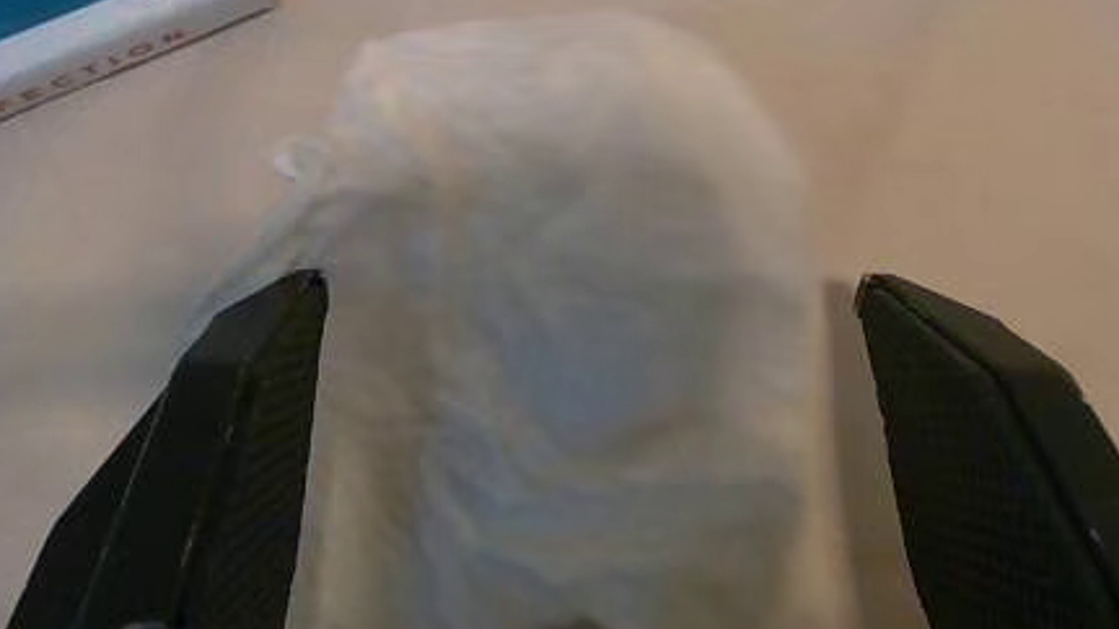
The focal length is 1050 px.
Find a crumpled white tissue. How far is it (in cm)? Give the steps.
Pixel: (555, 348)
Opposite edges: (493, 20), (562, 625)
Size in pixels = √((562 − 493)² + (625 − 20)²) = 609 px
Actual size ≈ 6.2 cm
Distance = focal length × actual size / size in pixels = 1050 × 6.2 / 609 = 10.7 cm
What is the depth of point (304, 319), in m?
0.09
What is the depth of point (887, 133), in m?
0.12
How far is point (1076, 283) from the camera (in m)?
0.11
